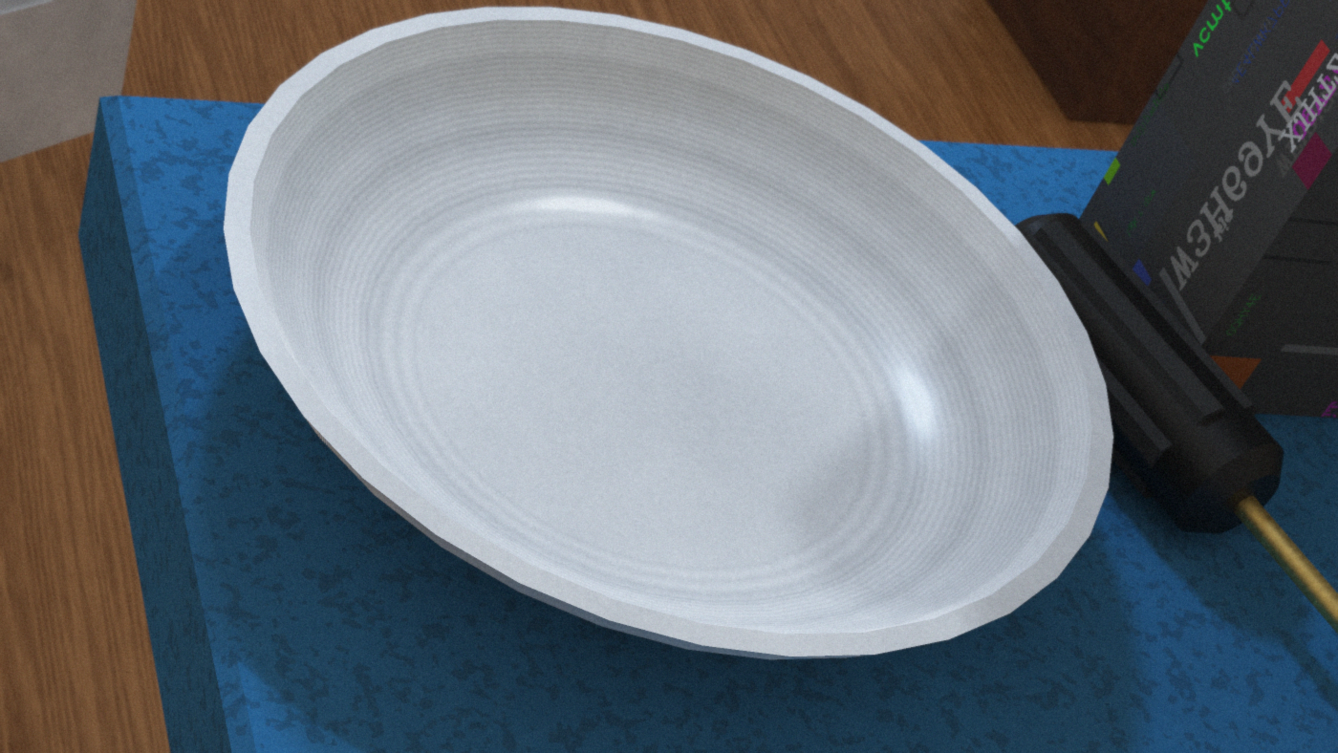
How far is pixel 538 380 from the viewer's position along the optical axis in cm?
25.4

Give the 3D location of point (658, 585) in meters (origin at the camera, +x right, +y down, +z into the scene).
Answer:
(-0.001, 0.025, 0.233)

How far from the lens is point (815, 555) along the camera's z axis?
24.6 centimetres

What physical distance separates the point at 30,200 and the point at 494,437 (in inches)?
42.01

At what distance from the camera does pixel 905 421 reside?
26.9 cm

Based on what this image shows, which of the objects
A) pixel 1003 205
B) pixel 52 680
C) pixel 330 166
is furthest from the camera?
pixel 52 680

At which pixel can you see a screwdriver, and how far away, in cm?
(1173, 403), 27.3 cm

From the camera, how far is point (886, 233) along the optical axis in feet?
0.938

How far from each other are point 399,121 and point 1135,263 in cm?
11.6

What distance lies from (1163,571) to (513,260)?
0.099 m

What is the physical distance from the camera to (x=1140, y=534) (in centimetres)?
27.6

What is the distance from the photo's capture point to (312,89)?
9.94 inches

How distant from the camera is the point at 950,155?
0.332 m

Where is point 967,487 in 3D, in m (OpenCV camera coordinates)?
(0.039, 0.014, 0.256)

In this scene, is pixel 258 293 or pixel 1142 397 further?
pixel 1142 397

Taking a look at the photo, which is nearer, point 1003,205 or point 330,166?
point 330,166

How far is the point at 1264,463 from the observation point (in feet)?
0.881

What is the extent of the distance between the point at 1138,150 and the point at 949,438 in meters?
0.069
